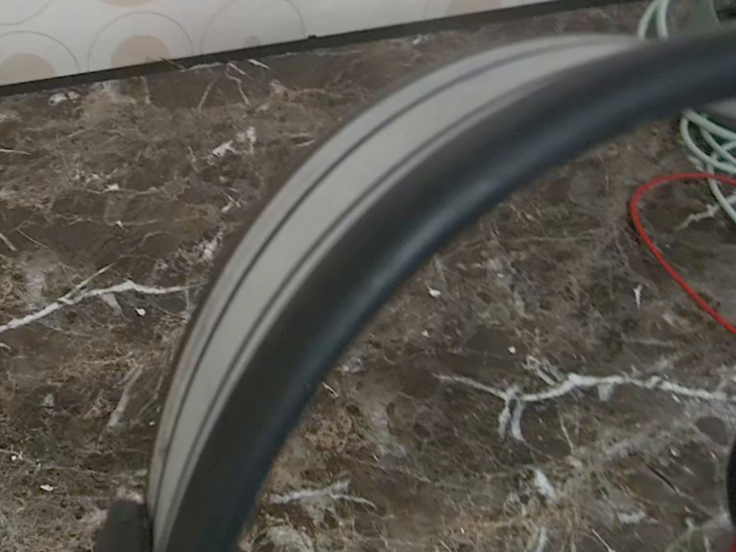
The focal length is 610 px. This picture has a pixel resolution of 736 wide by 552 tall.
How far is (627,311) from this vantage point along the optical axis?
500 mm

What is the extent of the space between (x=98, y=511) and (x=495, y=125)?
36.5cm

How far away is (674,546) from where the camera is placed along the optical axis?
435mm

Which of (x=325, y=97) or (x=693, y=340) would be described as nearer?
(x=693, y=340)

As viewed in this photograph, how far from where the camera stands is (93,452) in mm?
367

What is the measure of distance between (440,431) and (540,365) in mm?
82

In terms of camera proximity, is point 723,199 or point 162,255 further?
point 723,199

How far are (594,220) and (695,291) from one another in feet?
0.234

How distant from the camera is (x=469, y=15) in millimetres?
625

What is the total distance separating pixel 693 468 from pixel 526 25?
14.37 inches

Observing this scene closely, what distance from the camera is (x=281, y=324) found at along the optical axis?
0.066m

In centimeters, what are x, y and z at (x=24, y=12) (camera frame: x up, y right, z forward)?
(21.2, -29.0, 45.2)

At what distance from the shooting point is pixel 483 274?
19.25 inches

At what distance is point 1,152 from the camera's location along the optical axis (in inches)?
17.39

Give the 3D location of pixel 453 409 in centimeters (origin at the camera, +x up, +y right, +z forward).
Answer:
(-7.6, 4.6, 43.8)

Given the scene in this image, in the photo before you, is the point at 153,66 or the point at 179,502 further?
the point at 153,66

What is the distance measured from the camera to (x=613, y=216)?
0.537 m
